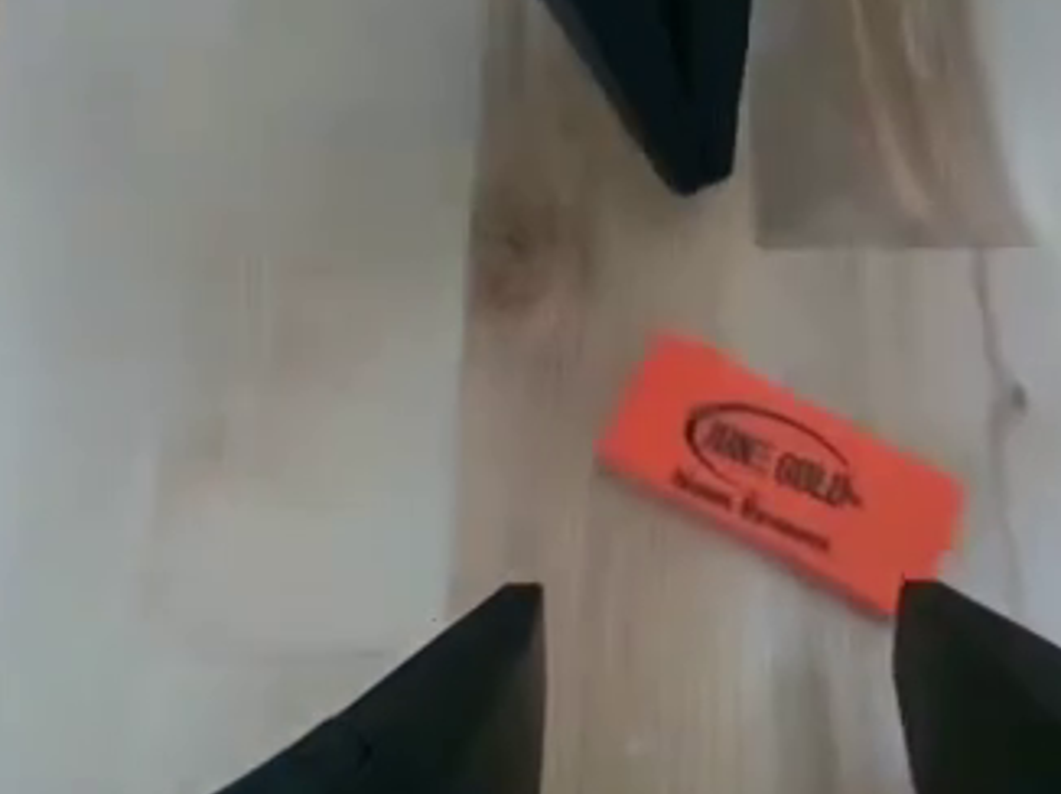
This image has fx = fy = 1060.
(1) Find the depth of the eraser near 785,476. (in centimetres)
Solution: 14.0 cm
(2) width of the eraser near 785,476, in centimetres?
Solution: 2.1 cm
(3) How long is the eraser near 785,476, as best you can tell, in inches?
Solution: 1.9 in
